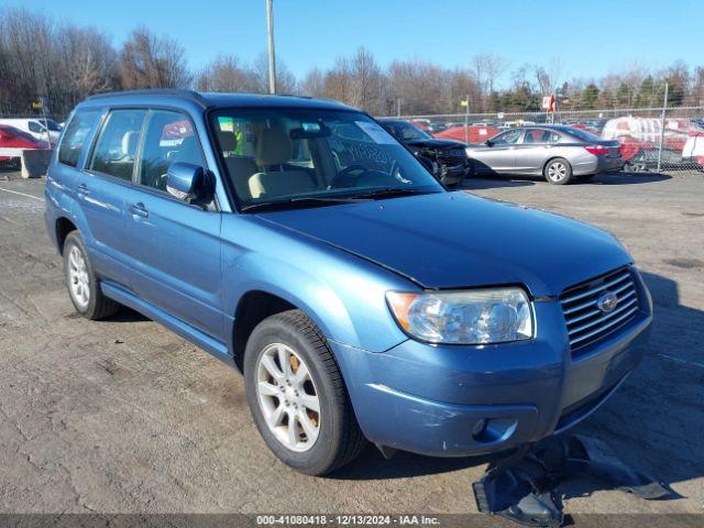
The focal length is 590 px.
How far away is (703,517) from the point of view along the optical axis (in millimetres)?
2580

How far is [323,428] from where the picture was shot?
8.65ft

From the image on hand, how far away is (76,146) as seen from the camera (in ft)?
16.1

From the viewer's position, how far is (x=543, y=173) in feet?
49.2

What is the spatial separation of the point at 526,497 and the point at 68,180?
4176 millimetres

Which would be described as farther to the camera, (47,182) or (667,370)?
(47,182)

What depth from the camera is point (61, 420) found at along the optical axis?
11.2ft

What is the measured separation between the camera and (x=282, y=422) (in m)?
2.99

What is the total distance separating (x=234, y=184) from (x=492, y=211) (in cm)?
147

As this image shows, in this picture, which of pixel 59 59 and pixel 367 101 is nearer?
pixel 367 101

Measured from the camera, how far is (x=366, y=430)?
2.52 metres

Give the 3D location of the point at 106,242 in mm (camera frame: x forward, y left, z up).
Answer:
(4320, 1799, 157)

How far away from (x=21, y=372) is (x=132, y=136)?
179 centimetres

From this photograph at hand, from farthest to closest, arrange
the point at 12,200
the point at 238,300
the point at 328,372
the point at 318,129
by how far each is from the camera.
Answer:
1. the point at 12,200
2. the point at 318,129
3. the point at 238,300
4. the point at 328,372

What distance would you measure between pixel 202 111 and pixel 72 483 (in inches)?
84.4

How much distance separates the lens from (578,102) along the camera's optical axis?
127ft

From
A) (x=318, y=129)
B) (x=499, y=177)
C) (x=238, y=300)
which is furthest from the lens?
(x=499, y=177)

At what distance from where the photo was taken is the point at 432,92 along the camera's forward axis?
230ft

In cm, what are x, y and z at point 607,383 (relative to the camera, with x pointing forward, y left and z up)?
(272, -118, -55)

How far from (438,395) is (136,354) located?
2792 mm

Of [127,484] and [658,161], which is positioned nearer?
[127,484]

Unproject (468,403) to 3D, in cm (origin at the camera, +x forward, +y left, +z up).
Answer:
(230, -45, -54)

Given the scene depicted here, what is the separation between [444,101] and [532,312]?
6677cm
